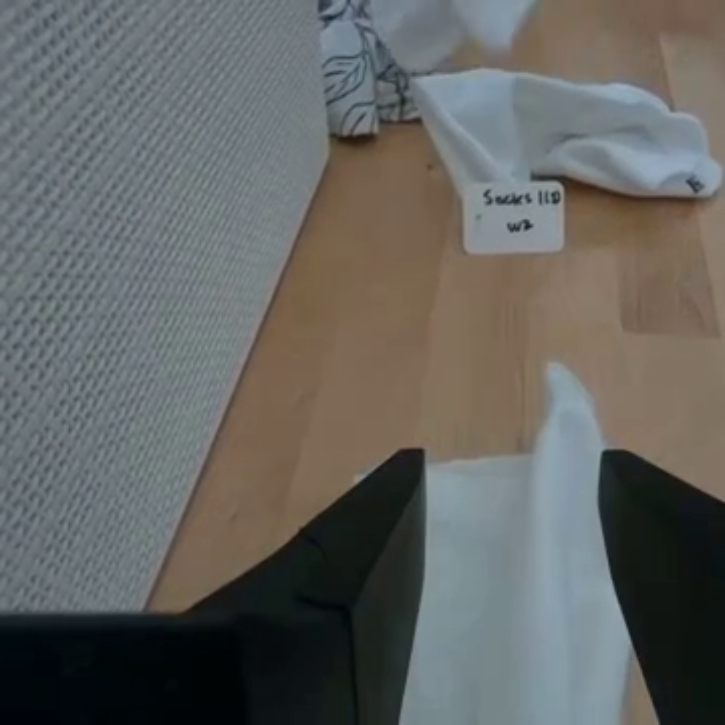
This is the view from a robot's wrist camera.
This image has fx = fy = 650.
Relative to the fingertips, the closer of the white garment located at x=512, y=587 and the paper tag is the white garment.
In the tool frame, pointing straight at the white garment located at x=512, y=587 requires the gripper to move down.
